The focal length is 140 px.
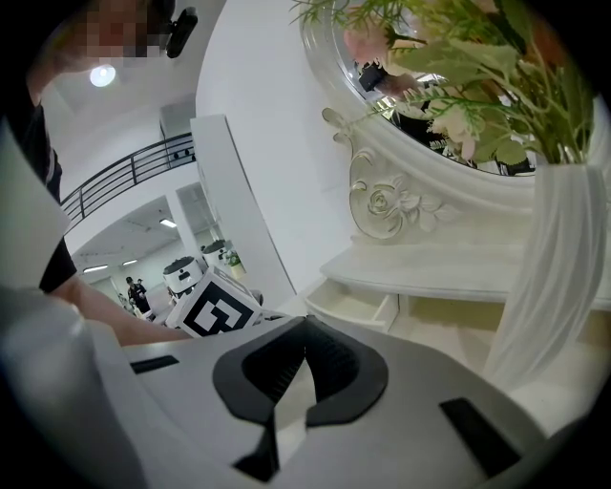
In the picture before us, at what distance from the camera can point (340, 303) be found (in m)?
0.287

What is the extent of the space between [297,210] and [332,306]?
391 mm

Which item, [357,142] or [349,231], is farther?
[349,231]

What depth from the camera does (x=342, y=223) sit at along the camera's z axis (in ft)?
1.333

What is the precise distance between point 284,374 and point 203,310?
9.0cm

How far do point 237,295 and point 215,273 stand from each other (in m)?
0.029

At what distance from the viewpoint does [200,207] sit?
3245 mm

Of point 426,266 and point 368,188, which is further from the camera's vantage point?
point 368,188

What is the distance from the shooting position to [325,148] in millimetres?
331

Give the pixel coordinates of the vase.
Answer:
(554, 287)

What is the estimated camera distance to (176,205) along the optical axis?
1.964 metres

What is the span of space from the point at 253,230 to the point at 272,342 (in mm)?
881

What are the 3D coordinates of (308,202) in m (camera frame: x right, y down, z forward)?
(0.007, -0.146, 0.483)

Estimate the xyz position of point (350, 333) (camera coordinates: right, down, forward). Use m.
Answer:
(0.027, 0.054, 0.078)

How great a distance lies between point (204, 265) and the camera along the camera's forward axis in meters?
2.036

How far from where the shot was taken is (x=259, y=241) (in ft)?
2.953

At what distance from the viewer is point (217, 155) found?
0.739 meters

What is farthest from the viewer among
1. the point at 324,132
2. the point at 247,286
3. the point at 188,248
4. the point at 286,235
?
the point at 188,248
